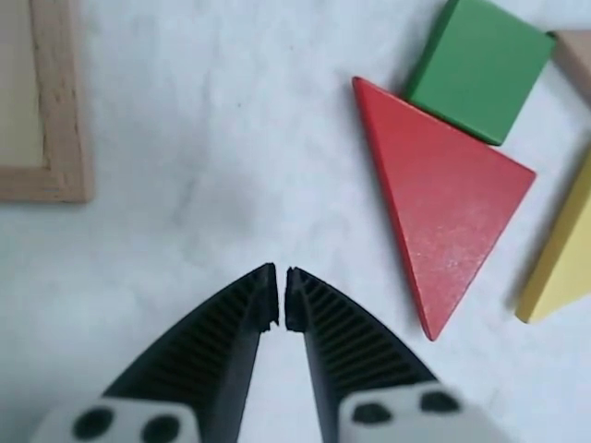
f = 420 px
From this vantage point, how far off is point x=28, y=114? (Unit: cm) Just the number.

12.9

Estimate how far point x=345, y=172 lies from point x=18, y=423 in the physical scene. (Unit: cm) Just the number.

15.4

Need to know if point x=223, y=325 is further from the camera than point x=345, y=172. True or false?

False

